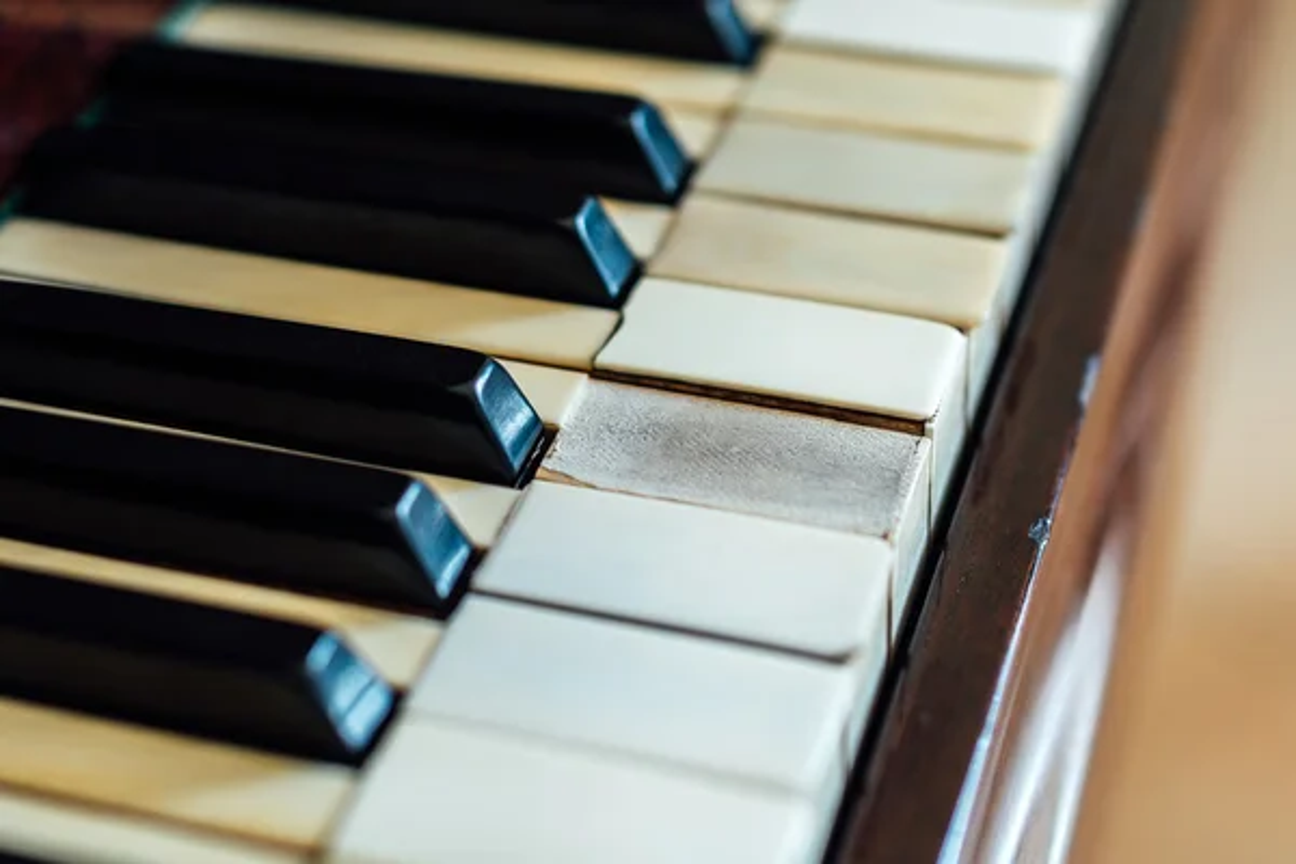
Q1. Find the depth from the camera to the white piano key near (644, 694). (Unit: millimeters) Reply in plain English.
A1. The white piano key near (644, 694) sits 282 mm from the camera.

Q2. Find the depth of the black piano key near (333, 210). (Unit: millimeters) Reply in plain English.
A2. The black piano key near (333, 210) sits 344 mm from the camera.

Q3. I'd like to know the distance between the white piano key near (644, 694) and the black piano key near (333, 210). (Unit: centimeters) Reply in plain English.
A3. Going straight from the white piano key near (644, 694) to the black piano key near (333, 210) covers 9.6 cm.

